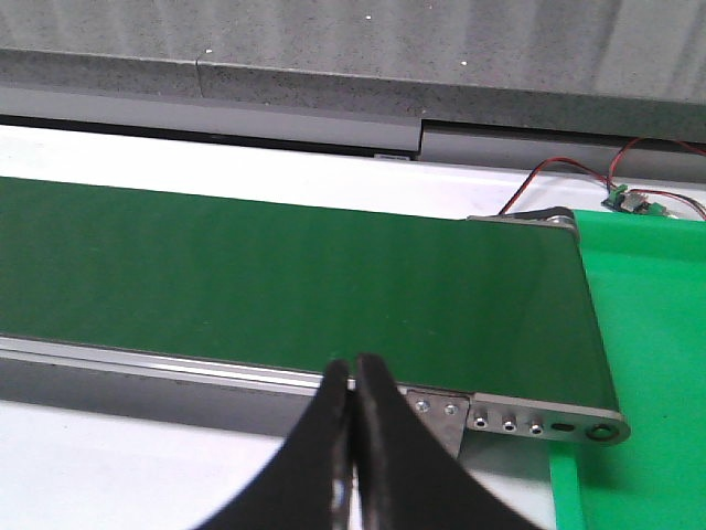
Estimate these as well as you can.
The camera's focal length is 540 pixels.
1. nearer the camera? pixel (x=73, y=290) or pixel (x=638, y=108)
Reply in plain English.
Closer: pixel (x=73, y=290)
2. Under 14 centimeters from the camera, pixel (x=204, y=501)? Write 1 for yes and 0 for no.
0
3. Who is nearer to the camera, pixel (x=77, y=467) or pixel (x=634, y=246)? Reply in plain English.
Pixel (x=77, y=467) is nearer the lens.
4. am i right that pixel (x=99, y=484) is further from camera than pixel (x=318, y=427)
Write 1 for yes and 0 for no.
1
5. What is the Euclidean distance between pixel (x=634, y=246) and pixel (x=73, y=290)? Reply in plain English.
They're about 43 centimeters apart.
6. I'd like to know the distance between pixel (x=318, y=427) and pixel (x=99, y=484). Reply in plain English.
About 29 centimeters apart.
